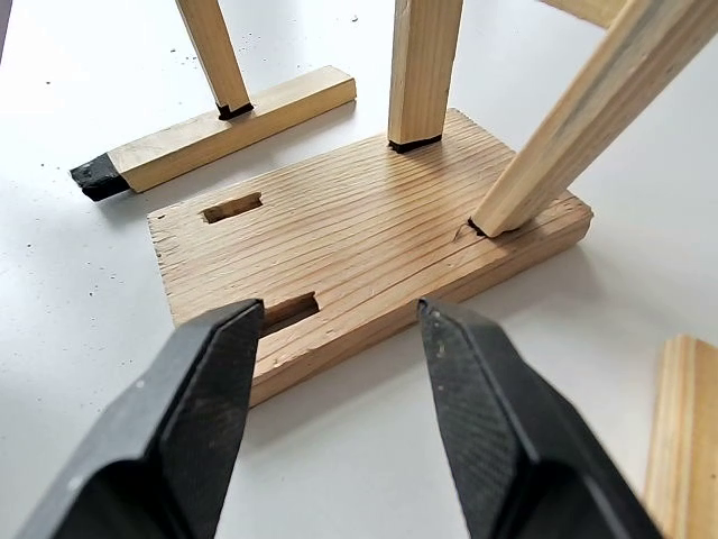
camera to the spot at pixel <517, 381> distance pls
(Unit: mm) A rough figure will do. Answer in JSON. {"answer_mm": 61}
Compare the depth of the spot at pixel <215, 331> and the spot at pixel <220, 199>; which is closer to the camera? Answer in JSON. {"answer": "spot at pixel <215, 331>"}
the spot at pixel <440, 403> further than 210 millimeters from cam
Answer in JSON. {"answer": false}
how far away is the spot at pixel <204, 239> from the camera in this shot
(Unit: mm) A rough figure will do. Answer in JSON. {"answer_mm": 191}
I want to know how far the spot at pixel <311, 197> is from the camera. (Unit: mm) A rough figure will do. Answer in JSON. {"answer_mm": 206}
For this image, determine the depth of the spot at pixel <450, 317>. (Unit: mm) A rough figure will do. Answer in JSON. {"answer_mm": 81}
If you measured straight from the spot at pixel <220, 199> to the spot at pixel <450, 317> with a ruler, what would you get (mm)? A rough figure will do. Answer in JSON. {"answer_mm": 176}
